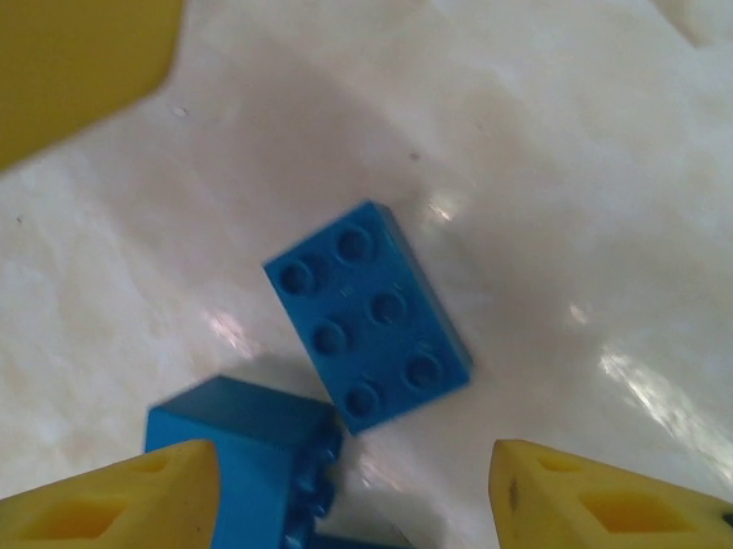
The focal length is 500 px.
Calculate the end-effector-frame translation, excluding approach, that aligns the gripper with the blue brick seen at (x=386, y=350). Use m. Answer: Shift it 0.007 m to the right and 0.007 m up.
Teleop check — nudging the hand 0.01 m forward, would it still be short of the blue brick seen at (x=386, y=350)? (Y/N) Answer: Y
